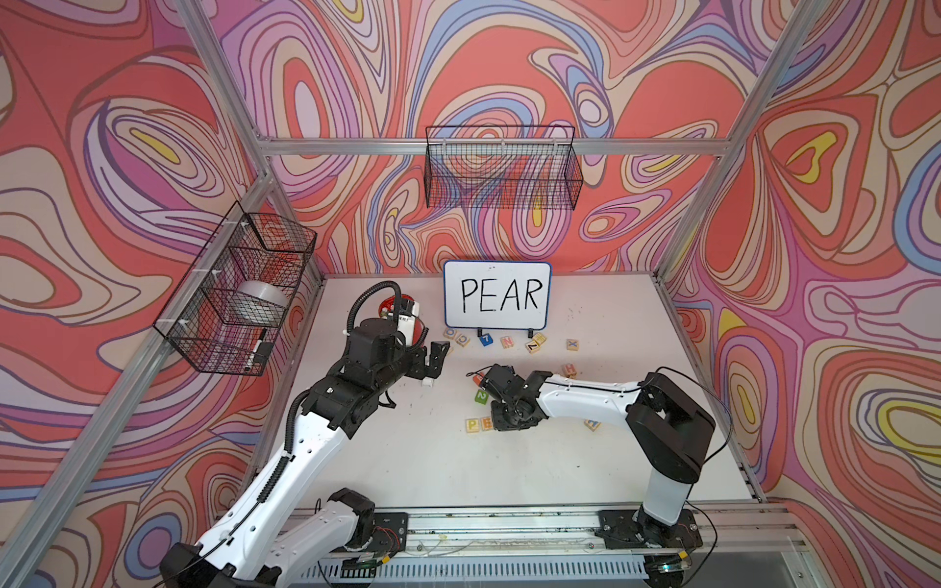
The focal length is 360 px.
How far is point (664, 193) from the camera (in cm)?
104.3
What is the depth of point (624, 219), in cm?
111.7
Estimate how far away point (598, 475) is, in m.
0.82
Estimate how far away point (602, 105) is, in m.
0.87
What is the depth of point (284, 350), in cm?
106.2
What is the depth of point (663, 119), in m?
0.89
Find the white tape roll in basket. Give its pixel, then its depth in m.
(255, 302), 0.708 m
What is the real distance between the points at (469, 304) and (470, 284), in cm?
6.5
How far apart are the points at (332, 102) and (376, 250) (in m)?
0.45
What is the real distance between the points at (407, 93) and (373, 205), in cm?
32.6
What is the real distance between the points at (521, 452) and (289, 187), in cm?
93.9
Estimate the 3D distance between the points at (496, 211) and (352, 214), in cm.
43.5
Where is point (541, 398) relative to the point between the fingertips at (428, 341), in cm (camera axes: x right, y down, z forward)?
21.1, 8.8, -12.1
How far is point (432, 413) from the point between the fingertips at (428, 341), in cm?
26.7
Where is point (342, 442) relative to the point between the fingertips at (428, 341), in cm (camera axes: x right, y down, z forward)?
-8.4, 11.4, -25.8
